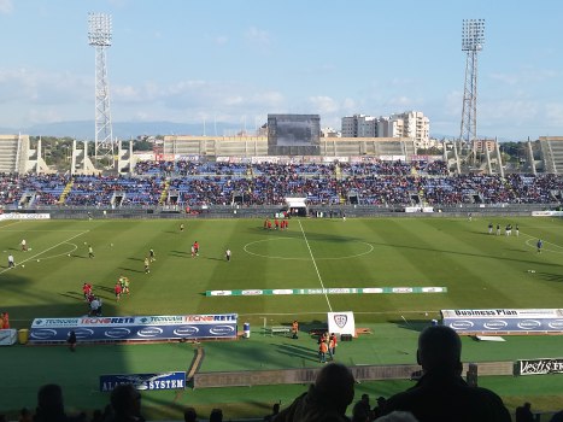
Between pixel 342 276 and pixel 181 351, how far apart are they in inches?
612

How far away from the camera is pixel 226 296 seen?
32.2m

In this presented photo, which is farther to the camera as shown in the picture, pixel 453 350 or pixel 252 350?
pixel 252 350

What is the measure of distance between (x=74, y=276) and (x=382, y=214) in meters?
39.4

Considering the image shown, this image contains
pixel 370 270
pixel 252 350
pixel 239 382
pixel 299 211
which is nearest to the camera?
pixel 239 382

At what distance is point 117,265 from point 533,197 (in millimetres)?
55214

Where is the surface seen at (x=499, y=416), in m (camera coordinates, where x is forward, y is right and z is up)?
(3.41, 1.31, -1.23)

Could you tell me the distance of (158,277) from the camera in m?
36.6

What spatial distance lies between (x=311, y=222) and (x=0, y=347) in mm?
41041

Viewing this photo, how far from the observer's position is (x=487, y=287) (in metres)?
33.2

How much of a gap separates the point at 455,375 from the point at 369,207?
6607 cm

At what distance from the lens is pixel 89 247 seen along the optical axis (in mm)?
45963

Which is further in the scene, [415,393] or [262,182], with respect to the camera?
[262,182]

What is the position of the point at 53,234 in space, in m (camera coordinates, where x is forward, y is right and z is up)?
(54.64, -20.94, -2.17)

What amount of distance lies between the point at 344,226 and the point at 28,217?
115ft

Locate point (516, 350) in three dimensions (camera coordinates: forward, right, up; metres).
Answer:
(22.55, 9.35, -5.54)

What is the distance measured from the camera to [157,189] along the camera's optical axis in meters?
77.2

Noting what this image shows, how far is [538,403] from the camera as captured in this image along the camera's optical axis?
58.2 feet

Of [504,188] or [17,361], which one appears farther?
[504,188]

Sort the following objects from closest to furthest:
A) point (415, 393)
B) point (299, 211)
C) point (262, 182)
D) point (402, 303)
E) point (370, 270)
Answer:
point (415, 393)
point (402, 303)
point (370, 270)
point (299, 211)
point (262, 182)

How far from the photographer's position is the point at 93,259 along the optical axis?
42312 mm

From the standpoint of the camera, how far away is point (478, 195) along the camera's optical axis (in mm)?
75193

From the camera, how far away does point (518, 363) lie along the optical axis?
19897mm
